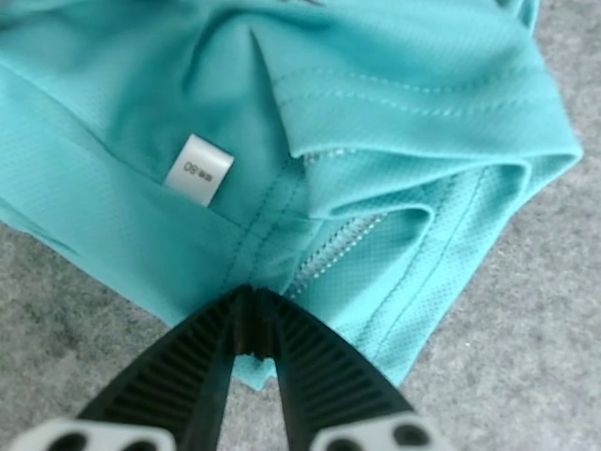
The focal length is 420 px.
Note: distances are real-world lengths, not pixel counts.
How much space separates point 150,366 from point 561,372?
12.9 cm

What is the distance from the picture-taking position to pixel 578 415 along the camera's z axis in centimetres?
14.0

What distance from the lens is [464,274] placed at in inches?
5.02

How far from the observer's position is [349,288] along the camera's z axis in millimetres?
124

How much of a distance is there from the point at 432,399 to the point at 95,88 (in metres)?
0.142

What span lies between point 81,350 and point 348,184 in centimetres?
11.5

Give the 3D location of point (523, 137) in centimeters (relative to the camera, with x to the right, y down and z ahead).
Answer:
(5.5, -2.2, 10.8)

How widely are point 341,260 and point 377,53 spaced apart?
0.194 feet

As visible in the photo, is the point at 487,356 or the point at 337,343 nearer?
the point at 337,343

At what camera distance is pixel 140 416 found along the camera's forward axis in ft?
0.263

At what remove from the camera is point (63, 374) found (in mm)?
153

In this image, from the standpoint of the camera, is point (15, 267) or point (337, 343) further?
point (15, 267)

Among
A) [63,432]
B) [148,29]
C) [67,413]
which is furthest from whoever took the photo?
[67,413]

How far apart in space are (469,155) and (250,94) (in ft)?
0.205

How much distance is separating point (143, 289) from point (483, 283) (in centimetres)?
10.9

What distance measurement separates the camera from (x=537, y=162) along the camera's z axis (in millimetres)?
117

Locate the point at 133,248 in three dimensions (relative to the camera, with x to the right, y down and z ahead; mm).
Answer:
(-51, 7, 125)

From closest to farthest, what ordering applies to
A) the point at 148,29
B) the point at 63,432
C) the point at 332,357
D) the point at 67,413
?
the point at 63,432
the point at 332,357
the point at 148,29
the point at 67,413

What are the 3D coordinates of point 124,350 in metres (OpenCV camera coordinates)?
(-0.065, 0.044, 0.151)

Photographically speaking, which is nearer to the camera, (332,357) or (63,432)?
(63,432)

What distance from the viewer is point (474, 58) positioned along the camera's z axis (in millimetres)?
113

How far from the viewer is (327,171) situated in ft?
0.373

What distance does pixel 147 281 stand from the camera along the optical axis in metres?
0.126
